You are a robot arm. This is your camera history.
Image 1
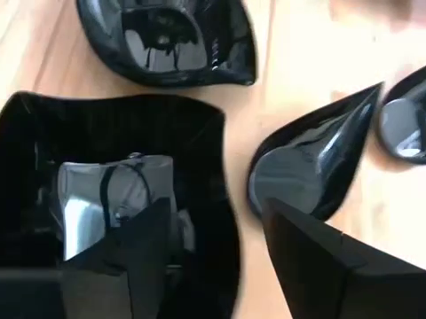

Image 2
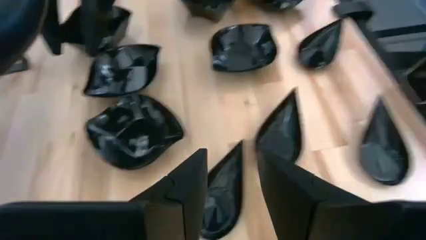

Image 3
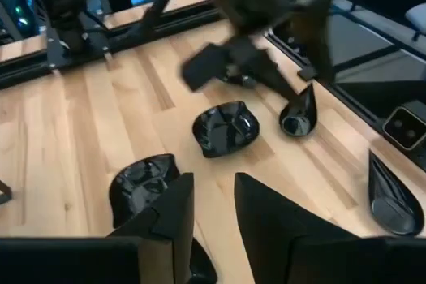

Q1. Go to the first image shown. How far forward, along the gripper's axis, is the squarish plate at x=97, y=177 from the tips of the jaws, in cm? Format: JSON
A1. {"result_cm": 1.7}

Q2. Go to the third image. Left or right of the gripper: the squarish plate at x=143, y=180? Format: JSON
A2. {"result": "left"}

